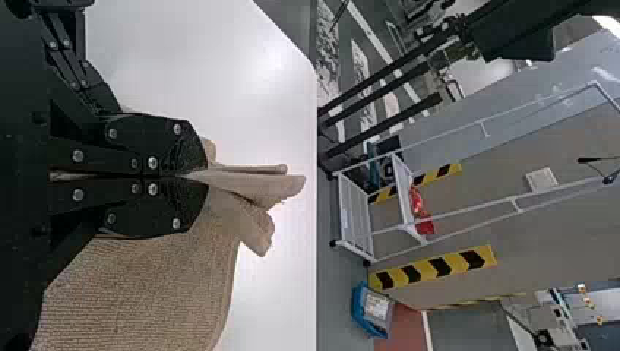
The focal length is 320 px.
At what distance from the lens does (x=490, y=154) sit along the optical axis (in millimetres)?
2023

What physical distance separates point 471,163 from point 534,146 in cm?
35.6

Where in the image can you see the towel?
(255, 182)

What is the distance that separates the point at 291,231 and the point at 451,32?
169.7 centimetres

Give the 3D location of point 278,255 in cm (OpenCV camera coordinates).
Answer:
(-4.5, 10.1, 39.6)

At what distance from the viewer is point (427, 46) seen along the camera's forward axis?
5.851 ft

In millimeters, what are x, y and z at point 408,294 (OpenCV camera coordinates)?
(660, 848, 2224)

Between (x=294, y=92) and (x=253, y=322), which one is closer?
(x=253, y=322)

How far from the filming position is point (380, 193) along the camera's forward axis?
7.962 feet

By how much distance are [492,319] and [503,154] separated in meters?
3.543

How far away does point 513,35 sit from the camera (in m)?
1.586

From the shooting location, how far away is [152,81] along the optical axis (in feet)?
1.158

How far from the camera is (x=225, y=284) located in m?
0.299

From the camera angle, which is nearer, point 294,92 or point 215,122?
point 215,122

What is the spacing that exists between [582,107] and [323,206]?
1621 millimetres

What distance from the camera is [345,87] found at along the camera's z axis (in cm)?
329.0

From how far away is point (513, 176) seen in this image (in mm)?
1859
